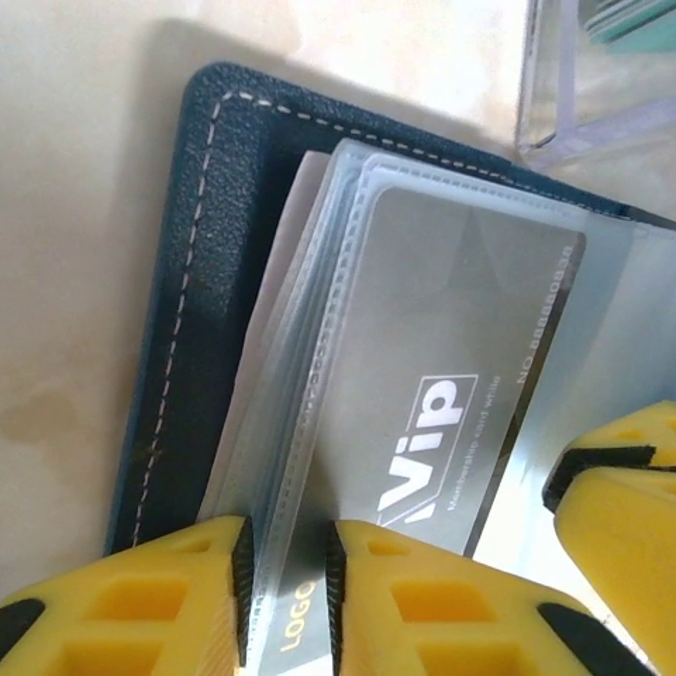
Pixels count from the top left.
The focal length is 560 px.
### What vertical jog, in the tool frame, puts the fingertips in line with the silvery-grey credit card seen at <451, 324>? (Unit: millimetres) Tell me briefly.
It's 35 millimetres up.

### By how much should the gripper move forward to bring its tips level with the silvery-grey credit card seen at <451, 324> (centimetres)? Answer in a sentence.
The approach-axis offset between the TCP and the silvery-grey credit card seen at <451, 324> is 1.3 centimetres.

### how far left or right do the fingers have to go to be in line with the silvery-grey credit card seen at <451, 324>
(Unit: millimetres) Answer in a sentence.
Relative to the jaws, the side-to-side position of the silvery-grey credit card seen at <451, 324> is 26 millimetres right.

